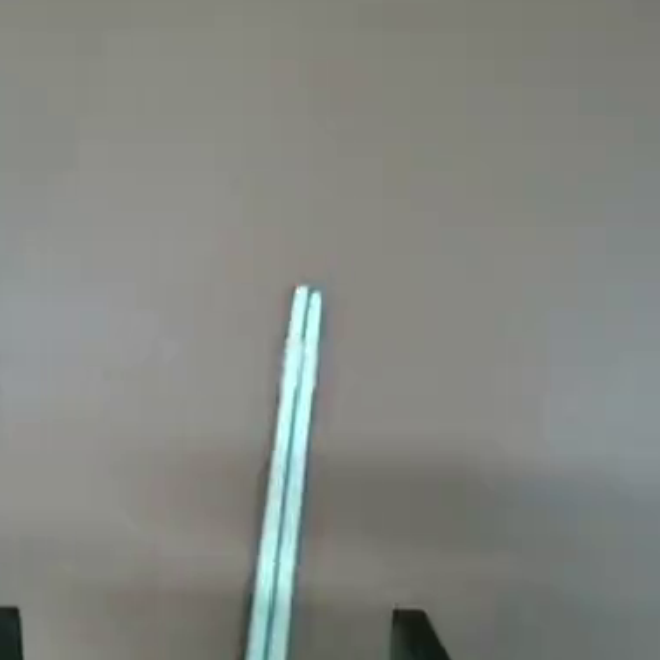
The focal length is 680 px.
Relative to the end effector, the chopsticks falls on the right.
Measured from the camera, the chopsticks is 255 mm away.
